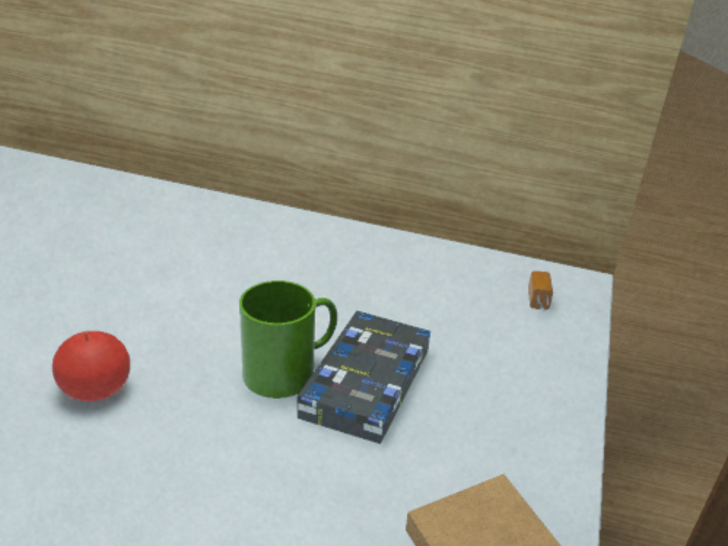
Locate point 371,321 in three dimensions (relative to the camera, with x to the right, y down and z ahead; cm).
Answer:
(1.0, 6.3, 98.9)

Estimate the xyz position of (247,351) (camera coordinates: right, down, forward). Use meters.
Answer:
(-0.131, 0.089, 0.895)

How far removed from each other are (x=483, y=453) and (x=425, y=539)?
0.524 feet

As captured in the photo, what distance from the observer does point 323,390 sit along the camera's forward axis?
881 mm

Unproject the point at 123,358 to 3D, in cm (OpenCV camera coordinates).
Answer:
(-26.3, 9.5, 88.4)

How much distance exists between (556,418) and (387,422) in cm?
20.9

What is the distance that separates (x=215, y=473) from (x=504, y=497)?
0.30 meters

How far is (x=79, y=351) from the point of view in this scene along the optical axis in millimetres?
863

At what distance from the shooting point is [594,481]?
831 millimetres

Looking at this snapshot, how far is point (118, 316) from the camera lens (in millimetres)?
1030

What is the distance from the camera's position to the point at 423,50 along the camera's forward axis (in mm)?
1162

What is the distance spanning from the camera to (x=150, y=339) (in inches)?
39.15

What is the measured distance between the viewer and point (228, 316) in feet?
3.42

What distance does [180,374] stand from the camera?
944 millimetres

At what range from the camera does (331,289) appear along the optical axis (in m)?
1.10
